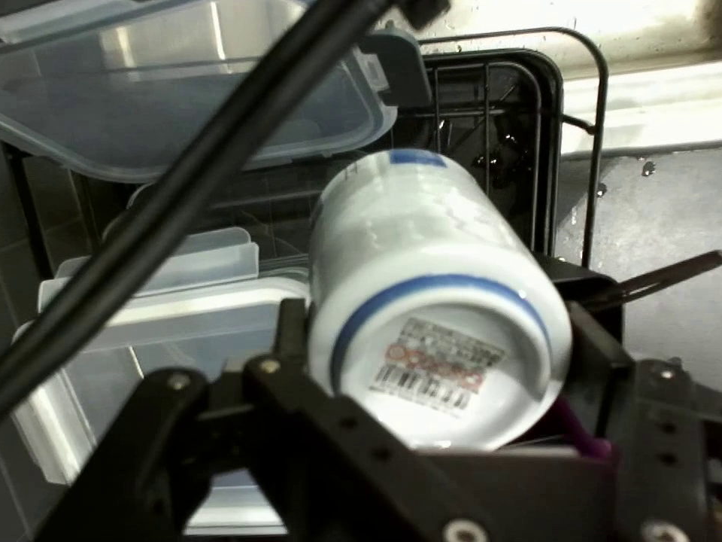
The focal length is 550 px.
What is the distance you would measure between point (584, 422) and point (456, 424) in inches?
1.25

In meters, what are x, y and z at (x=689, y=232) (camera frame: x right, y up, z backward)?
(0.206, 0.024, -0.361)

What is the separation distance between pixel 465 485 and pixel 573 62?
0.42m

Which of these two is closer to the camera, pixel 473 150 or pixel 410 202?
pixel 410 202

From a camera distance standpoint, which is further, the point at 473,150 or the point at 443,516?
the point at 473,150

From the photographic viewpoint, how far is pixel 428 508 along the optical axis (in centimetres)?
7.4

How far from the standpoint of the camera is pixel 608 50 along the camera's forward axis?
1.418 feet

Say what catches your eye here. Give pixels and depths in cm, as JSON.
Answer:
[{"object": "sticker", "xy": [435, 365], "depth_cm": 14.3}]

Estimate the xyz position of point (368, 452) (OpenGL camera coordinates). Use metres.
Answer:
(0.001, -0.029, -0.087)

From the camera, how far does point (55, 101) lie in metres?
0.26

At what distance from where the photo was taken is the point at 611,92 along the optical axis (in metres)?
0.34

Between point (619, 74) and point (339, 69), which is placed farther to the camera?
point (619, 74)

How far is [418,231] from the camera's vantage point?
0.14 m

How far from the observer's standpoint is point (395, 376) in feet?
0.47

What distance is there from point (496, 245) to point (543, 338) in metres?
0.03

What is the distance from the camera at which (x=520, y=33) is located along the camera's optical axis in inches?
17.18

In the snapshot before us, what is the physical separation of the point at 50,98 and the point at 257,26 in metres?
0.12

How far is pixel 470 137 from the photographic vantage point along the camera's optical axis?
33.9 centimetres
